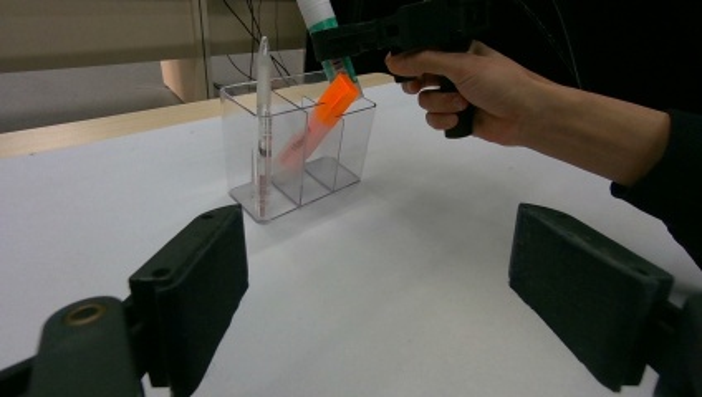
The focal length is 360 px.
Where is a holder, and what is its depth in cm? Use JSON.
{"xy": [310, 172], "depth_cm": 31.6}
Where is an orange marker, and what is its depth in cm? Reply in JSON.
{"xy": [340, 95], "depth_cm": 29.5}
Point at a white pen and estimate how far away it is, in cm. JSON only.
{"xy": [262, 156], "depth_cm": 26.9}
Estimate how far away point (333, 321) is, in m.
0.248
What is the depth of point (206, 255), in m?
0.074
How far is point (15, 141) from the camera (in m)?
0.388
